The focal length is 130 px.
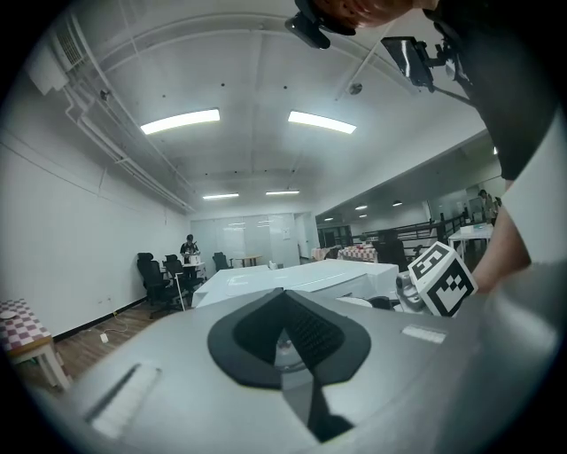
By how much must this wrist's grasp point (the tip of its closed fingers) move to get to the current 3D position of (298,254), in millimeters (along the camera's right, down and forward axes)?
(628, 1244, 5881)

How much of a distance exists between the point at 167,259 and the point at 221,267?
2.369 metres

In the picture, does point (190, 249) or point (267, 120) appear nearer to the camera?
point (267, 120)

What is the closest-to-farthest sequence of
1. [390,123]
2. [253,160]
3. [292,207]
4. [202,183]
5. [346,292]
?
[346,292], [390,123], [253,160], [202,183], [292,207]

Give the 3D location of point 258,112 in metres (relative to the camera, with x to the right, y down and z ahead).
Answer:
(-0.569, -2.498, 2.396)

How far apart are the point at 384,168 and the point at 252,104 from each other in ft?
11.310

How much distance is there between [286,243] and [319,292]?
5.765 m

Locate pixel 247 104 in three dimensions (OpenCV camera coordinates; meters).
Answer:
(-0.750, -2.498, 2.137)

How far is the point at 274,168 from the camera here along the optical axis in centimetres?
487.1

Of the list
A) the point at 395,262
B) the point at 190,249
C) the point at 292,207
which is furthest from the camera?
the point at 292,207

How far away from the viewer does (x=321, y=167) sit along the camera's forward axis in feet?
16.847

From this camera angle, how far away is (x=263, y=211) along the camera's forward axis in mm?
6002

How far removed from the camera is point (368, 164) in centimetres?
327.7

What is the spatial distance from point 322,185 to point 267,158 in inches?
112.35

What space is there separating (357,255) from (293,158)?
12.139ft

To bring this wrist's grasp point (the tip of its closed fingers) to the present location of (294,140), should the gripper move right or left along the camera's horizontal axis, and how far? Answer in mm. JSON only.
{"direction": "right", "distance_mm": 294}

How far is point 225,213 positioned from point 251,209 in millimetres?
1164

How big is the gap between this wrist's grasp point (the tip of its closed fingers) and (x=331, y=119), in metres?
2.567

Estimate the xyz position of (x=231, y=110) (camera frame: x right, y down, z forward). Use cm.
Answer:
(-110.9, -244.2, 220.4)

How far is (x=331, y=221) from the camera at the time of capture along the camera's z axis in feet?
19.986

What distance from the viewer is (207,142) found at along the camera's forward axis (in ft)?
9.728

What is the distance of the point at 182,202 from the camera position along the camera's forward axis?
4.080 metres

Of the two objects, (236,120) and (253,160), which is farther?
(253,160)

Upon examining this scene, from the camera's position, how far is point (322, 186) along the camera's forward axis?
577.0cm

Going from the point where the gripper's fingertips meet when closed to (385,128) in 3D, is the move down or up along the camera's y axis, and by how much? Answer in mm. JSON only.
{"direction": "up", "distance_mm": 2533}

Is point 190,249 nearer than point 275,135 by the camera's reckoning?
No

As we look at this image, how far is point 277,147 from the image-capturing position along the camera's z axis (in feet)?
12.280
